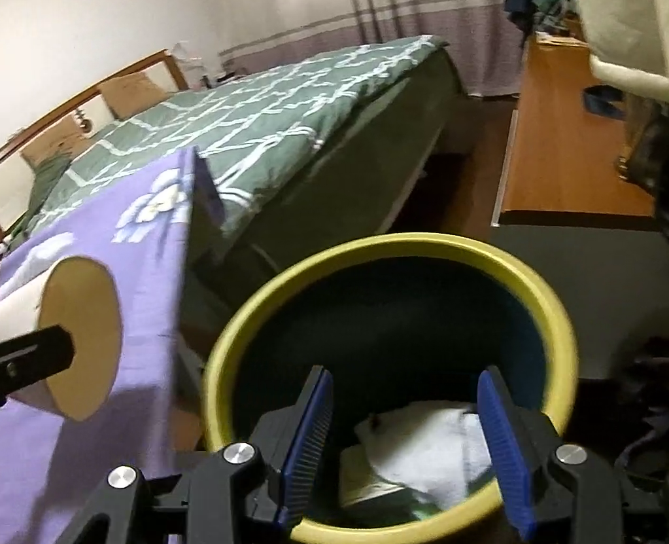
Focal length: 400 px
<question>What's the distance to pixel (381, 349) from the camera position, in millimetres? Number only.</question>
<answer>346</answer>
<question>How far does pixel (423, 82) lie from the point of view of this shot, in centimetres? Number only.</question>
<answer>151.0</answer>
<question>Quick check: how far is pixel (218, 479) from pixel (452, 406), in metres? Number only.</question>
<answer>0.300</answer>
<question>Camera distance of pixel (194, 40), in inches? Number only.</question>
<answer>113.2</answer>
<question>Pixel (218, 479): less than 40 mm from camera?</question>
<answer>no</answer>
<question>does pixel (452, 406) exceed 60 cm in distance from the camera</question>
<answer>no</answer>
